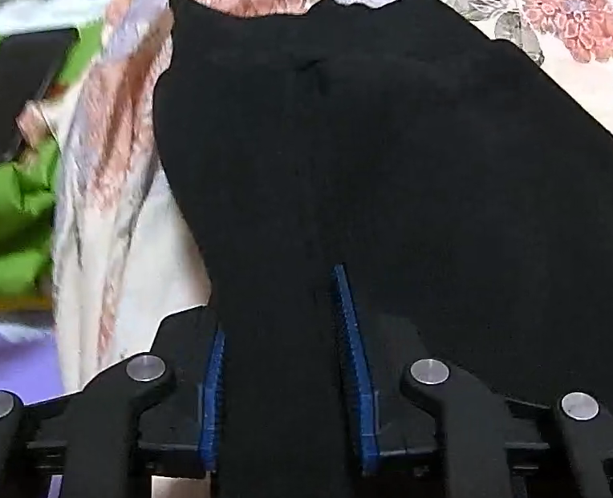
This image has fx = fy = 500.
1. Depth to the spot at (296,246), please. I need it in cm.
12.5
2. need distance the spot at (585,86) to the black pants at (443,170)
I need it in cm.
16.4
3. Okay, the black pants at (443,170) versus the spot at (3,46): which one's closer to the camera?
black pants at (443,170)
